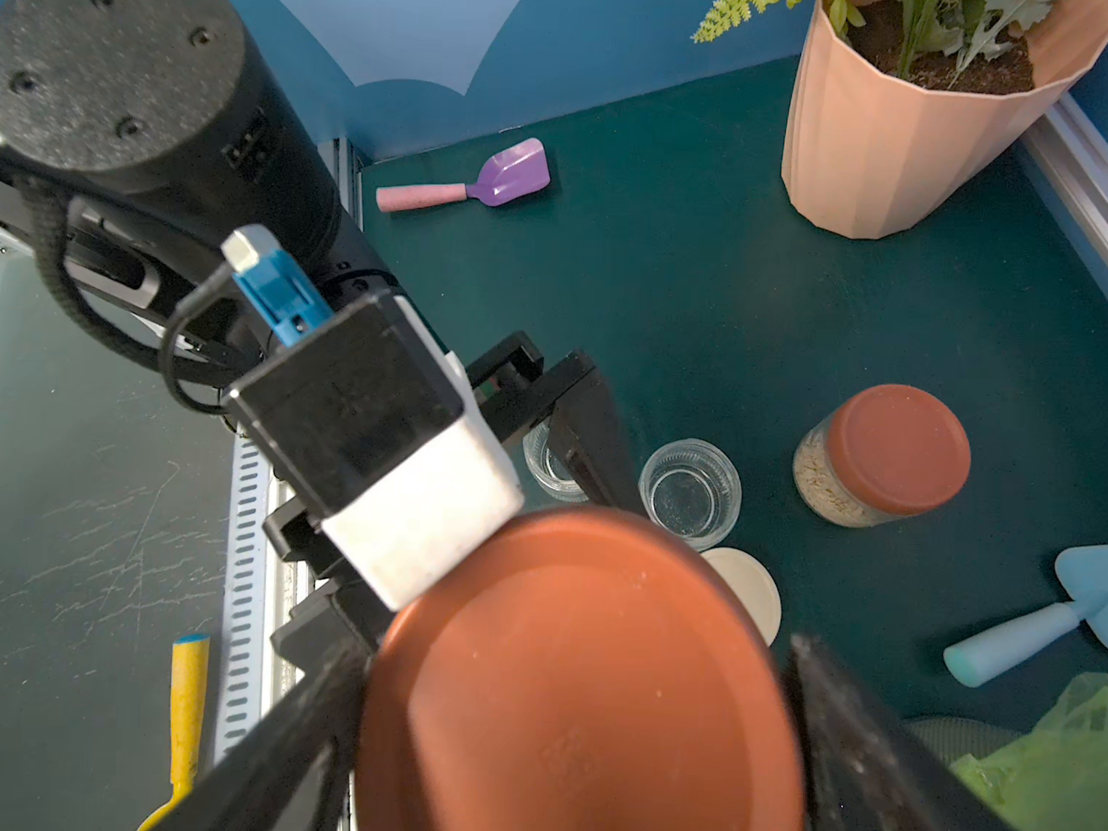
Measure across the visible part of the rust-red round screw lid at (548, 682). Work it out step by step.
Physical size ≈ 6.6 cm
Opposite edges: (370, 682), (778, 682)
Size in pixels = 778 - 370 = 408 px
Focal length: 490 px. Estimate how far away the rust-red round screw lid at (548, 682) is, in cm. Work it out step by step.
Depth = focal length × physical size / size in pixels = 490 × 6.6 / 408 = 7.9 cm
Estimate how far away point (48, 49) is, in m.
0.119
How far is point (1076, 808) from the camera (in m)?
0.197
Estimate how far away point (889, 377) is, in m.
0.459
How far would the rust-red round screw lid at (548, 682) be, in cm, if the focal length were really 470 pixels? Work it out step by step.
Depth = focal length × physical size / size in pixels = 470 × 6.6 / 408 = 7.6 cm
